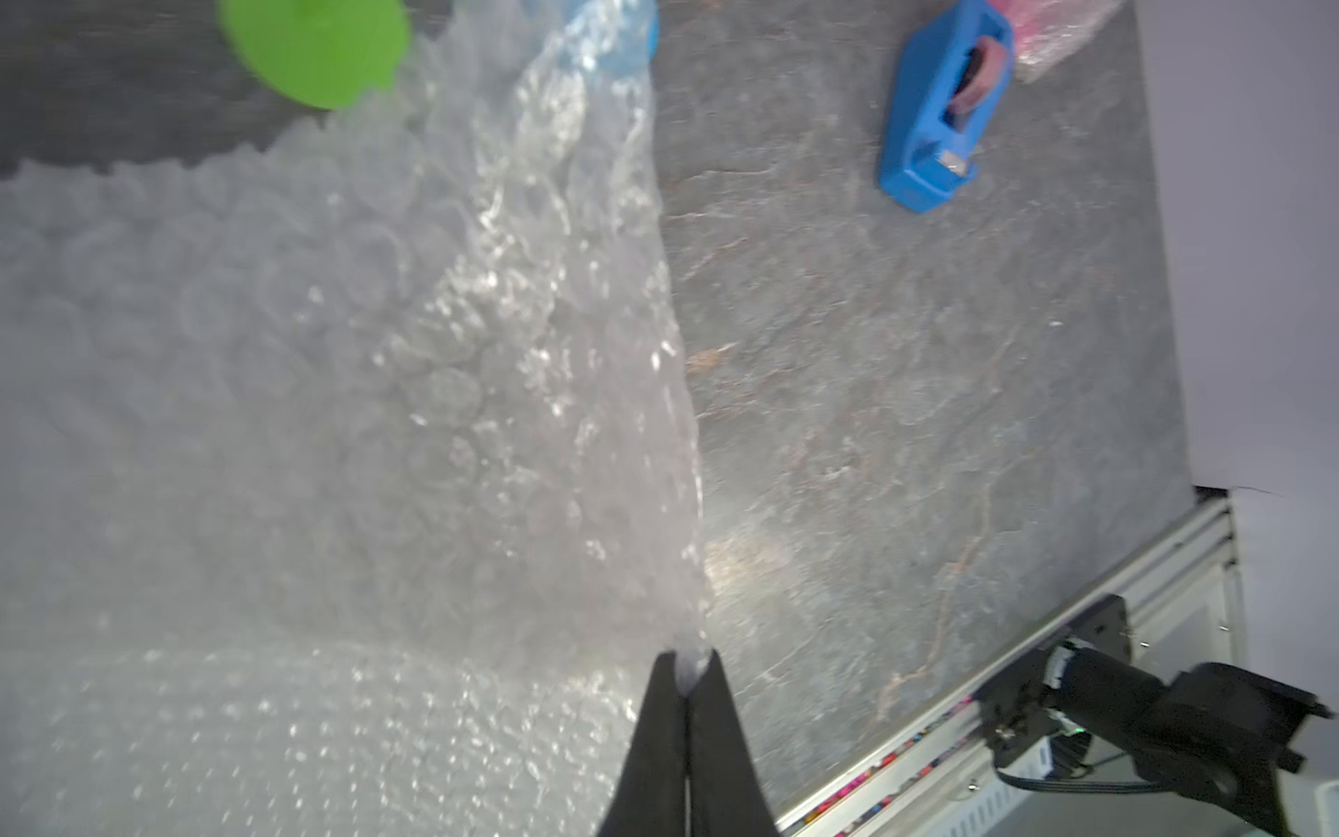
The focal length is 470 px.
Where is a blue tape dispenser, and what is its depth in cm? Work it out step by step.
Pixel: (955, 68)
Opposite edges: (895, 86), (988, 118)
Size in pixels = sqrt((988 - 895)^2 + (118 - 86)^2) = 98 px
Real size: about 6.6 cm
Depth = focal length * real size / size in pixels = 470 * 6.6 / 98 = 31.7 cm
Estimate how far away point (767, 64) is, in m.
0.310
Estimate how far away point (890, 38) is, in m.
0.344
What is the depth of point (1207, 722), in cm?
31.1
